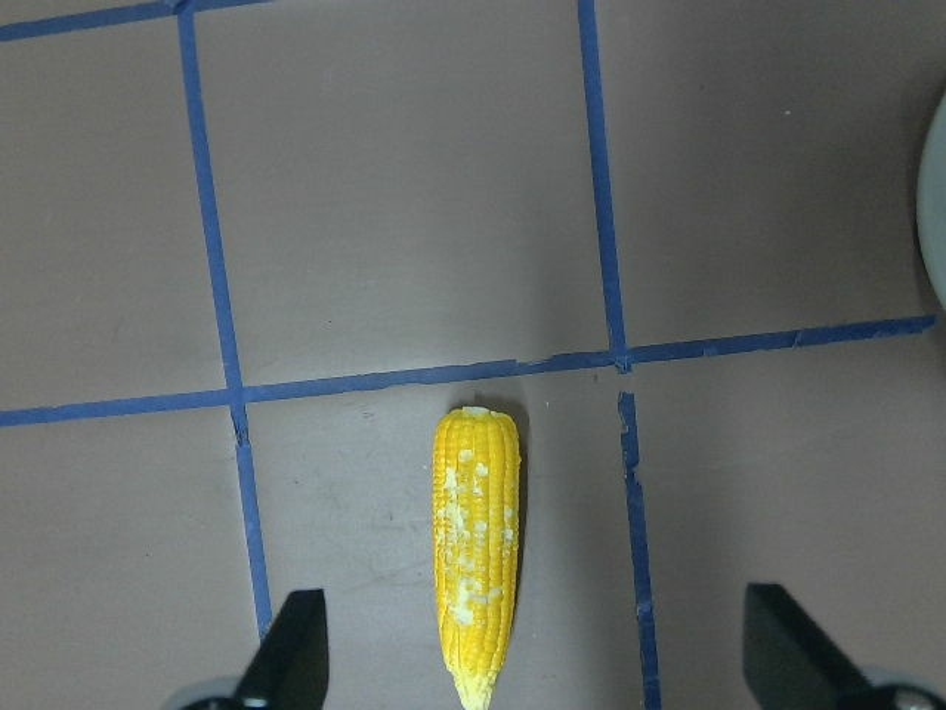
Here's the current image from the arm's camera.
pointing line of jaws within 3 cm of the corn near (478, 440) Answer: yep
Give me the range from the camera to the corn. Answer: 37.6 cm
